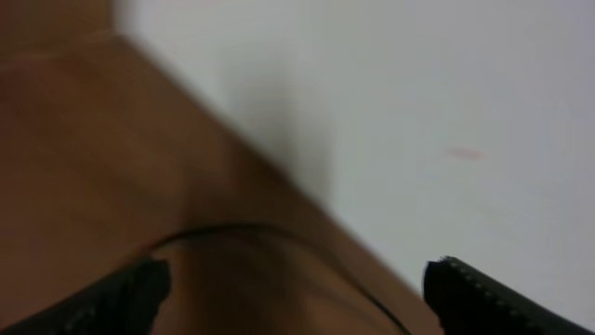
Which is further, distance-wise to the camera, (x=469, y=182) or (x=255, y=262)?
(x=255, y=262)

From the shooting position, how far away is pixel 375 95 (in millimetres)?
247

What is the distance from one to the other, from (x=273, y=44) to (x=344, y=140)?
10.8 cm

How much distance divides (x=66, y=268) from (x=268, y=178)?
19.8 centimetres

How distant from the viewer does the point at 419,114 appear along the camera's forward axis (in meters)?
0.237

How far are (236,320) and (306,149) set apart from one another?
0.175 metres

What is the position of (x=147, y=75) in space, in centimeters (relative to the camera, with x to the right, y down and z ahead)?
(-17.3, -10.4, 34.1)

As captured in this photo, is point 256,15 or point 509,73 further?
point 256,15

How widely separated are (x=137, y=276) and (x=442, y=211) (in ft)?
0.863

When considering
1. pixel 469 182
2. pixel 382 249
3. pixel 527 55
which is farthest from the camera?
pixel 382 249

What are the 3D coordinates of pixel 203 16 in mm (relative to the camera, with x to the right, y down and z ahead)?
(-93, -146, 289)

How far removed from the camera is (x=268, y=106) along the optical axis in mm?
314

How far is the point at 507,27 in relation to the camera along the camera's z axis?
180 millimetres

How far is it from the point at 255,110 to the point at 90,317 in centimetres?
27.6

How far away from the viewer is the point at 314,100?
0.281m

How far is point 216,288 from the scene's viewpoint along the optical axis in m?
0.267

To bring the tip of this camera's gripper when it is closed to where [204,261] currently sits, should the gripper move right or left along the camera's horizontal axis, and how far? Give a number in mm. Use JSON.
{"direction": "left", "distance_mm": 85}

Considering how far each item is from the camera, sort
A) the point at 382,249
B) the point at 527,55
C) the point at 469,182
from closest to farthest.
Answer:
the point at 527,55
the point at 469,182
the point at 382,249

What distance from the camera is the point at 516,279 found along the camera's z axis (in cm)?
27.9

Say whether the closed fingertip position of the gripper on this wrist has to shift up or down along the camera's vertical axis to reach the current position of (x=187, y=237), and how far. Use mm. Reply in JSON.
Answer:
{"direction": "down", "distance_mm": 31}

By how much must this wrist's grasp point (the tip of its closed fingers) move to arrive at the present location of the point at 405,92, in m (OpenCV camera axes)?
(0.083, -0.092, 0.138)

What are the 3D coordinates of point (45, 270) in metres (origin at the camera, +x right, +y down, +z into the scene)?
(-0.187, 0.075, 0.219)

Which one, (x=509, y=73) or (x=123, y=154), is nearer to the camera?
(x=509, y=73)

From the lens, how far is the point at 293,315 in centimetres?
28.6

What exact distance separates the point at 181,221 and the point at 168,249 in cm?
2.8

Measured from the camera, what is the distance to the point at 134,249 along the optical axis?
9.91 inches

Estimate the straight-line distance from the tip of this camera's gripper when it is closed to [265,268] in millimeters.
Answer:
214
